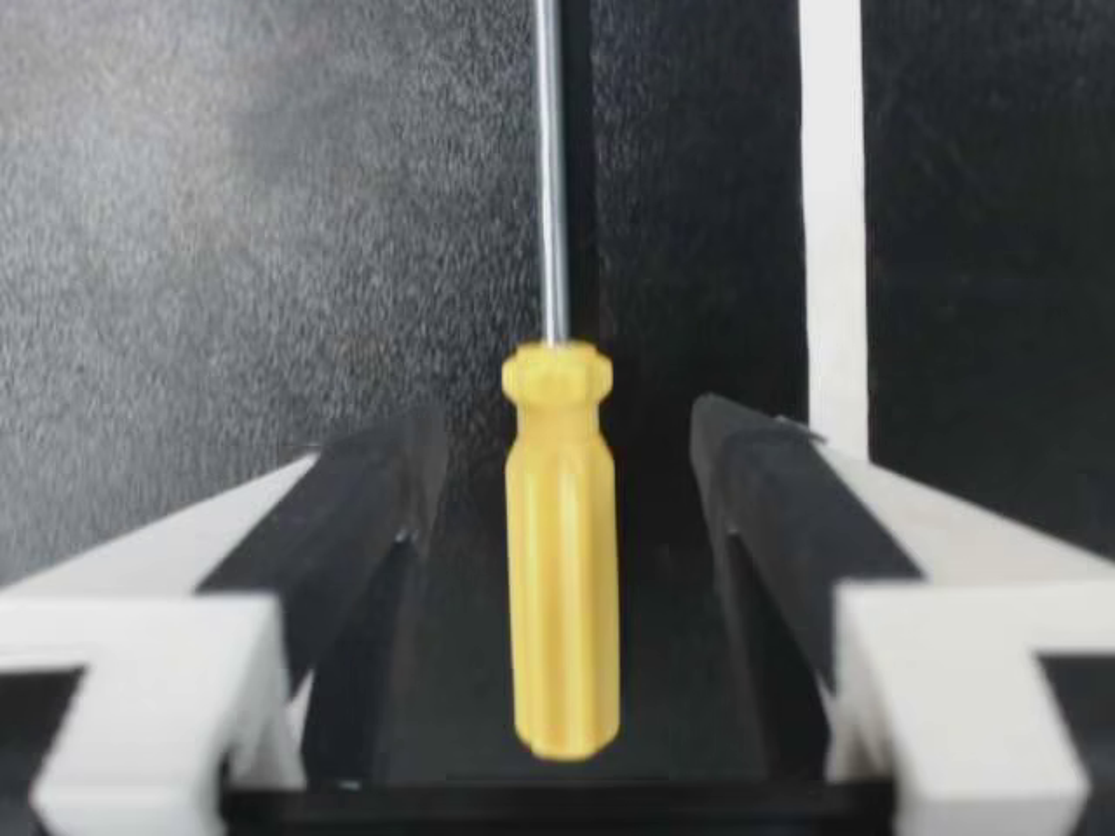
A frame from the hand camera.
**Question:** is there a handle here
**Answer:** yep

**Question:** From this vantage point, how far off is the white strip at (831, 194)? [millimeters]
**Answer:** Depth: 172 mm.

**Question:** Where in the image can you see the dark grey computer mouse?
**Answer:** The camera can't see the dark grey computer mouse from here.

